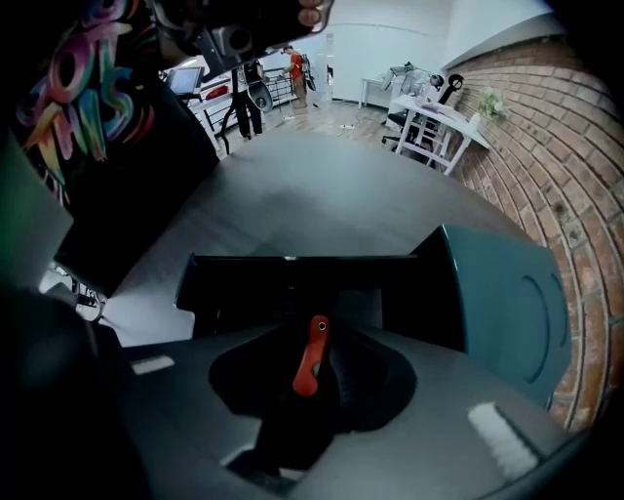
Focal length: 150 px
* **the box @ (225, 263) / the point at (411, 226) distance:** 0.195 meters
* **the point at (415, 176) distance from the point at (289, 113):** 3.515 meters
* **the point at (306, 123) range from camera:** 2.099 meters
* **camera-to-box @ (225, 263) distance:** 0.095 meters
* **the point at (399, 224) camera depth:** 0.160 meters
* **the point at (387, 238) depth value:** 0.153 meters
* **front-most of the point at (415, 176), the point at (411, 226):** the point at (411, 226)
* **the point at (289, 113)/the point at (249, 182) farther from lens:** the point at (289, 113)
